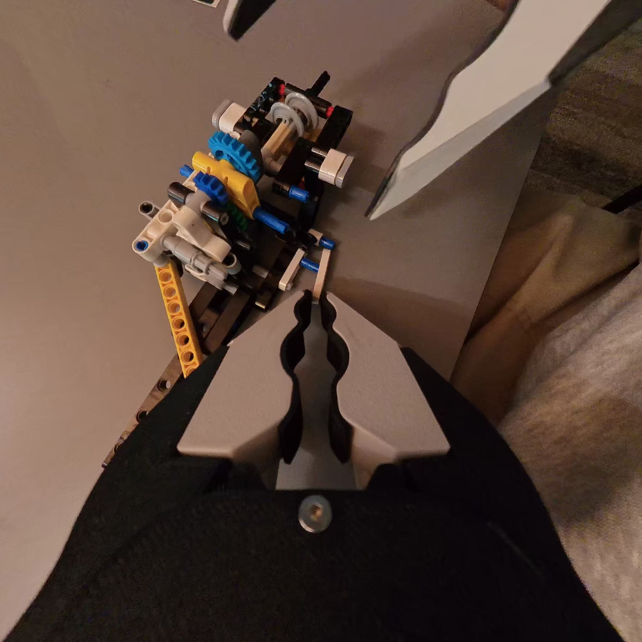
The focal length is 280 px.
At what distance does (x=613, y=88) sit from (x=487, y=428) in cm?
168.7

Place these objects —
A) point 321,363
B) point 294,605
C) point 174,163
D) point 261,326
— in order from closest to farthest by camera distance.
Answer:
1. point 294,605
2. point 261,326
3. point 321,363
4. point 174,163

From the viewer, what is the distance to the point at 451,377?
15.3 centimetres

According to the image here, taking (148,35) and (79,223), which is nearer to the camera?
(79,223)

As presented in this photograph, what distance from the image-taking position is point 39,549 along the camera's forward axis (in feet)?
0.43

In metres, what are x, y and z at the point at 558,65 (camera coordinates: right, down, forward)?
(0.066, -0.071, 0.078)

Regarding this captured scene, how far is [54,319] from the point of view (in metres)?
0.15

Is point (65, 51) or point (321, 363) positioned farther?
point (65, 51)

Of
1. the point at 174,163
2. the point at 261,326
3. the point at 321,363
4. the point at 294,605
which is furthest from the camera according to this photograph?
the point at 174,163

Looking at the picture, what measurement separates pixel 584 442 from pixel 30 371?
0.855ft

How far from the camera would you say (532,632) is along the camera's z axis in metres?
0.04

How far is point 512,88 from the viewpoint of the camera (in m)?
0.08

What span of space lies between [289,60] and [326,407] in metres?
0.22

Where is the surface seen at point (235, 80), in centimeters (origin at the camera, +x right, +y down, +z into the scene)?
(-5.6, -15.7, 18.3)

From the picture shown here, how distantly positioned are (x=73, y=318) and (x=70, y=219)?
0.06 metres

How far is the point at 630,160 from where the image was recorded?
988 millimetres

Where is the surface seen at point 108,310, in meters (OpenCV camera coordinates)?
(-0.117, -0.006, 0.155)

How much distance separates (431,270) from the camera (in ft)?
0.52

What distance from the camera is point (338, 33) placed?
0.19 meters

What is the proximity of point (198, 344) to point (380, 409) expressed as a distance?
0.313ft

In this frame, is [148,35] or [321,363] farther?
[148,35]

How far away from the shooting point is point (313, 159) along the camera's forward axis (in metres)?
0.13

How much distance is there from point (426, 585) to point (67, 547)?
0.07m
